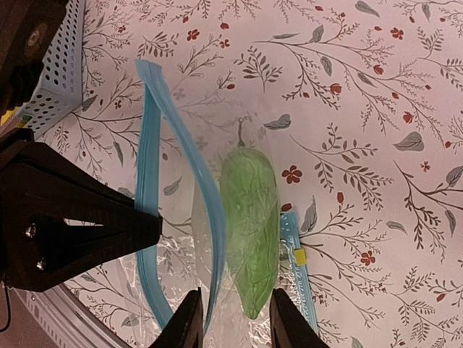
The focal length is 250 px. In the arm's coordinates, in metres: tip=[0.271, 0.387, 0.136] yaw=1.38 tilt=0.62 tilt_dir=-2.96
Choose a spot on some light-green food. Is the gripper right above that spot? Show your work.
Light-green food: pixel (256, 268)
Spot straight below the gripper: (263, 258)
Gap right in the image ≈ -0.006 m
Gap up in the image ≈ -0.008 m
Image right, in the arm's axes = (cos(yaw), sin(yaw)) = (cos(1.38), sin(1.38)) = (0.190, 0.982)
Image up, in the arm's axes = (-sin(yaw), cos(yaw)) = (-0.982, 0.190)
Move = gap right × image right + gap up × image up = -0.006 × (0.190, 0.982) + (-0.008) × (-0.982, 0.190) = (0.007, -0.007) m
Target = tip + move = (0.271, 0.387) + (0.007, -0.007) = (0.278, 0.380) m
Length of the move = √(0.007² + (-0.007)²) = 0.010 m
Lined up (within 0.02 m)? 0.010 < 0.02, so yes
